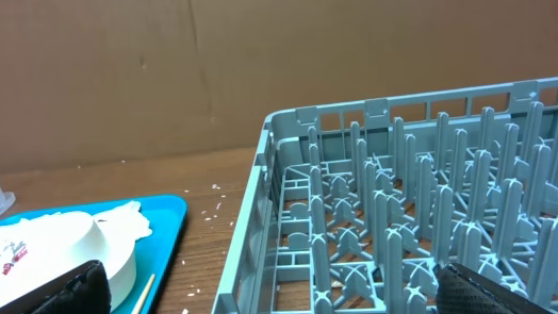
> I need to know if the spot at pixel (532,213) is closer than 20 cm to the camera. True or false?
False
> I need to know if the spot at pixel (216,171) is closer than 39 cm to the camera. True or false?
False
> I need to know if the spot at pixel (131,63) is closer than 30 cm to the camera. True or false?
False
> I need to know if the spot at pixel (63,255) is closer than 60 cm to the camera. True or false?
True
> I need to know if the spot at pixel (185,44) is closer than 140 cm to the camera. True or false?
True
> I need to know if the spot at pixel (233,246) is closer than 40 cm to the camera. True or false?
True
